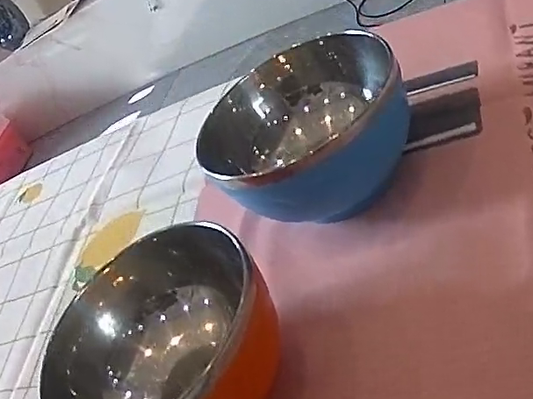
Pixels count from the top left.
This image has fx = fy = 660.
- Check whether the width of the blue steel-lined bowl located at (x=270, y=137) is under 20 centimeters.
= Yes.
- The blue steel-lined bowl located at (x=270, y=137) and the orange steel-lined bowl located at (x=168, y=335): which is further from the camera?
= blue steel-lined bowl
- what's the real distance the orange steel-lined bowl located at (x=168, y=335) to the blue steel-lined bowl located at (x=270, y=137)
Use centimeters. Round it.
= 14
